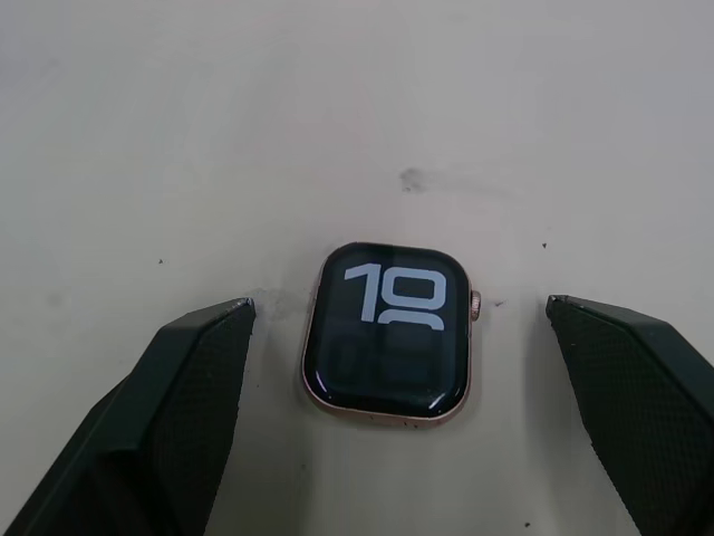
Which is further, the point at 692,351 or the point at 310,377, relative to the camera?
the point at 310,377

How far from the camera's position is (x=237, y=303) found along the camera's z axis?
0.313 ft

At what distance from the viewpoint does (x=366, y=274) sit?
0.098 m

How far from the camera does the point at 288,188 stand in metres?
0.119

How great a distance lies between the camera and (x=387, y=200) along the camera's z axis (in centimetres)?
11.8

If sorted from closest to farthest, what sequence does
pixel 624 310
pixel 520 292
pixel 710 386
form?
pixel 710 386
pixel 624 310
pixel 520 292

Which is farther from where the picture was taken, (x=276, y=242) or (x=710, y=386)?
(x=276, y=242)

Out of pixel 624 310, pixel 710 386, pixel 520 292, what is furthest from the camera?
pixel 520 292

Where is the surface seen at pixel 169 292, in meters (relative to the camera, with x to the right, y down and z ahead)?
(-0.045, 0.006, 0.103)

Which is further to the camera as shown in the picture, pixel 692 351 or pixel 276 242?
pixel 276 242

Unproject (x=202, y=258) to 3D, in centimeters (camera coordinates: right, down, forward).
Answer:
(-3.9, -0.2, 10.8)

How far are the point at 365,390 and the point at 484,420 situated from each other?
2.6cm

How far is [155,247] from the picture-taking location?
109mm

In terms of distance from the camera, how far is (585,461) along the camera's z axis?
0.286 feet

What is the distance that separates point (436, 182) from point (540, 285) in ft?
0.129

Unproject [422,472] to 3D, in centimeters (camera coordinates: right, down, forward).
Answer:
(1.3, 4.0, 8.6)

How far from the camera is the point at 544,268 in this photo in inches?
4.25

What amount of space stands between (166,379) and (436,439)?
5.4cm

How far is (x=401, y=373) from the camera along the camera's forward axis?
0.088 metres

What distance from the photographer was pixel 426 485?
8.4cm

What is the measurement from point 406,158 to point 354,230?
3.0cm

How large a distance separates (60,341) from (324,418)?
62mm
